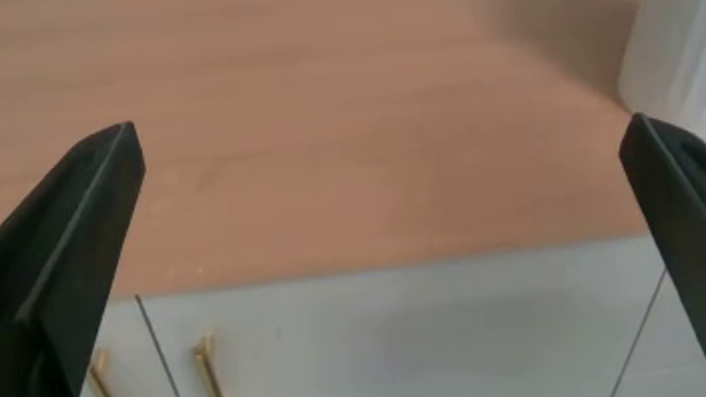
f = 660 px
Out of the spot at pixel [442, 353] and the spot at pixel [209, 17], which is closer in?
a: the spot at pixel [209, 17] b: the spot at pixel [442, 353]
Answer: b
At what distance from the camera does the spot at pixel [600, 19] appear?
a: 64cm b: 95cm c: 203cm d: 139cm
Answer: a
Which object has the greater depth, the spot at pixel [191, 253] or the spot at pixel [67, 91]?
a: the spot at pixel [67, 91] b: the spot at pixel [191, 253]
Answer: a
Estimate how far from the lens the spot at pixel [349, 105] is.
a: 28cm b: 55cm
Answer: b
